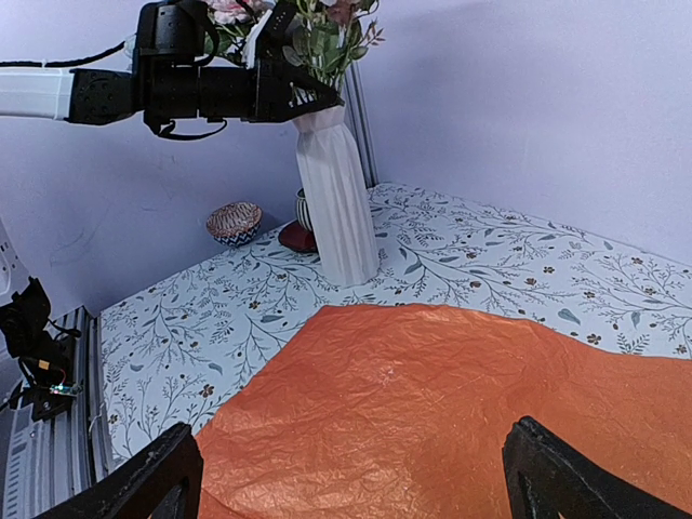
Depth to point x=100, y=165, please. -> 57.1 cm, roughly.
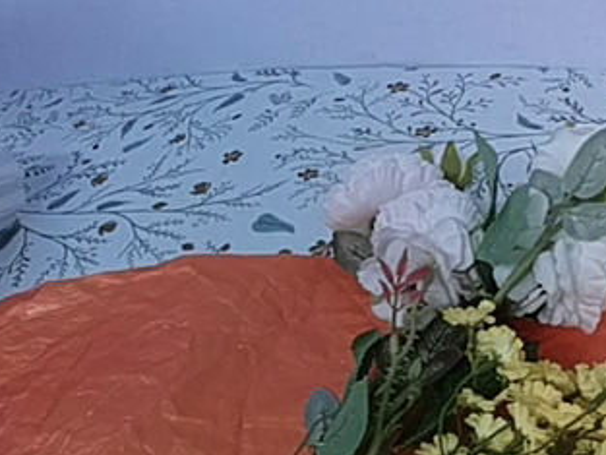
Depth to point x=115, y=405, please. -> 30.5 cm, roughly.
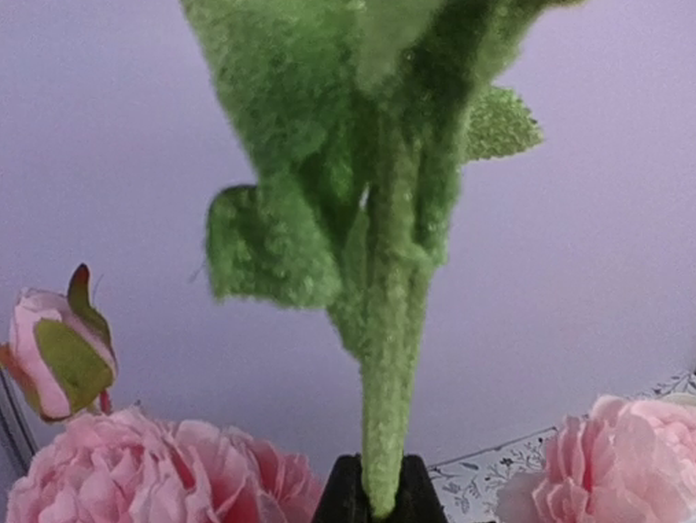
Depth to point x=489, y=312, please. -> 58.6 cm, roughly.
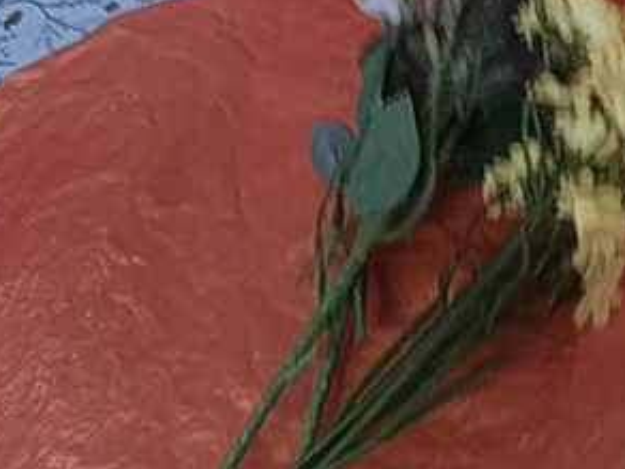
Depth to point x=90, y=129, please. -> 29.2 cm, roughly.
